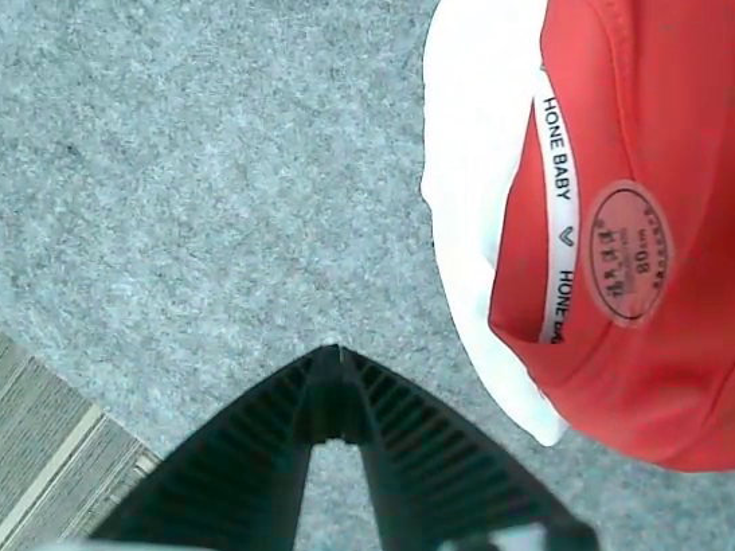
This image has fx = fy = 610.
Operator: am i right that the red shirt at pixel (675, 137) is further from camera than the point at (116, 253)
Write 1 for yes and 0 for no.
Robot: 0
